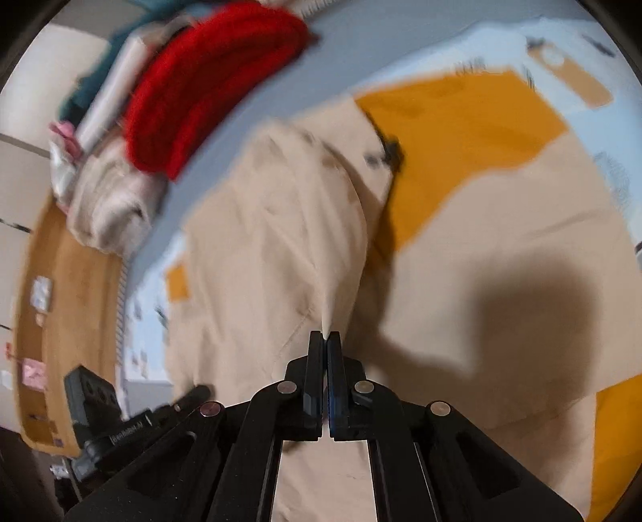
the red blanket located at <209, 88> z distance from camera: 39.9 cm
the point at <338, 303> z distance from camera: 14.1 cm
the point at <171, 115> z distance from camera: 41.6 cm
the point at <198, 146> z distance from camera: 52.9 cm
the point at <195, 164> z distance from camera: 54.5 cm
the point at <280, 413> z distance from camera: 7.0 cm
